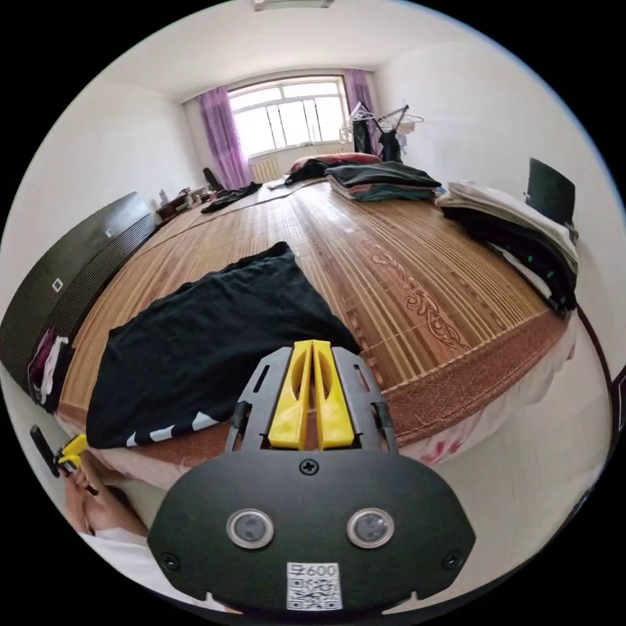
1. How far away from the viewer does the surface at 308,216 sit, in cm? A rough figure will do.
92
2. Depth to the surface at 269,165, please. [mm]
4232
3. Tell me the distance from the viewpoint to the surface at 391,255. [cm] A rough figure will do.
59
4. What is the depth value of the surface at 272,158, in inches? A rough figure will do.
161
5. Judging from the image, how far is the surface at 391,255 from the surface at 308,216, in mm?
564
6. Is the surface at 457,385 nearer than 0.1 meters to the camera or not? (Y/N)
N
